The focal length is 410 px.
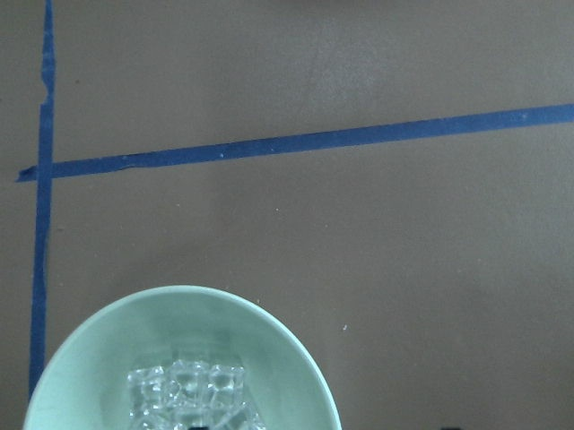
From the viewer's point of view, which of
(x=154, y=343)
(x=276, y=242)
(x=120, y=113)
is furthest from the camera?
(x=120, y=113)

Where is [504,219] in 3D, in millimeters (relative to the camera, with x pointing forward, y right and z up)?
(221, 115, -3)

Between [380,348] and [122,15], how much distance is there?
261 mm

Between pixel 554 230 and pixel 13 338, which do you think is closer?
pixel 554 230

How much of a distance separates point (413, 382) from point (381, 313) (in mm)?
37

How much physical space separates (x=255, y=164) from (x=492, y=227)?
0.443 ft

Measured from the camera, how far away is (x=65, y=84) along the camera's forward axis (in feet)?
0.88

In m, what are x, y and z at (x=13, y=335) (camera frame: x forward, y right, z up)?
(0.245, -0.163, -0.072)

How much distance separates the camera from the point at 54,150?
0.26 meters

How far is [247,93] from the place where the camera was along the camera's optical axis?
0.822 ft

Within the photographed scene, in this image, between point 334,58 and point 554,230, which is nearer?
point 554,230

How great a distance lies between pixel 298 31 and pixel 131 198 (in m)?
0.14

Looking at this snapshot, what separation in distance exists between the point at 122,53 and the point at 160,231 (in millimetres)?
120

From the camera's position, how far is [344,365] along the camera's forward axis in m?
0.22

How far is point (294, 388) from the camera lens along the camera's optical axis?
0.710 feet

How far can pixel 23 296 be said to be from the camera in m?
0.25

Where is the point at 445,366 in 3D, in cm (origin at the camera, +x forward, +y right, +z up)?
(21.3, 8.1, -7.9)

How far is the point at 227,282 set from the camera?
233 mm

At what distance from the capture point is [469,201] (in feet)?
0.74

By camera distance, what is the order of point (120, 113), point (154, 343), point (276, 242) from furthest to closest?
point (120, 113) > point (276, 242) > point (154, 343)

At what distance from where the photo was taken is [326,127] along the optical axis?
0.24 metres

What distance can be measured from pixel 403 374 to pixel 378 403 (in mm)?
19

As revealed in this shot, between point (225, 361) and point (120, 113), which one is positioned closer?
point (225, 361)
